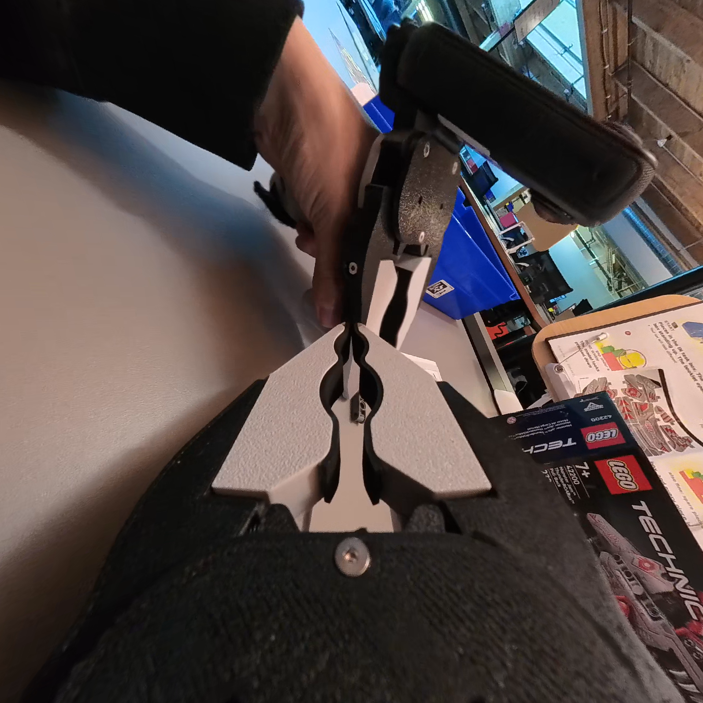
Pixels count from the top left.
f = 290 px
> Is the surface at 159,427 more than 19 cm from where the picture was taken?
No.
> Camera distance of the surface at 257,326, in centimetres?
18.1 cm.
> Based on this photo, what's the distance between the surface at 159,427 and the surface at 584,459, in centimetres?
35.4 cm.
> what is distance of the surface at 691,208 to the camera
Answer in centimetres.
480.1 cm.
